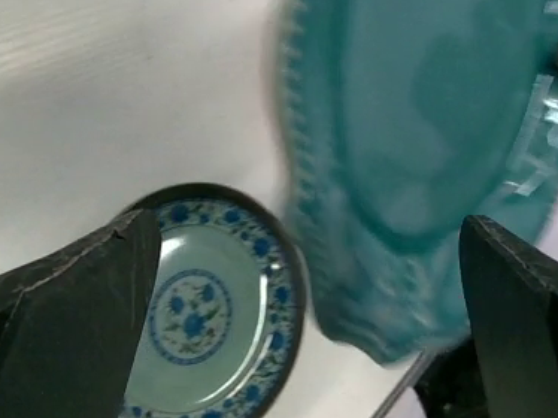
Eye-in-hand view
1. How much does the wrist need to advance for the fingertips to be even with the plate seen at <217, 350>? (Unit: millimeters) Tell me briefly.
Around 51 mm forward.
2. Is the plate seen at <217, 350> found on the right side of the jaws from the camera's view? Yes or no?
No.
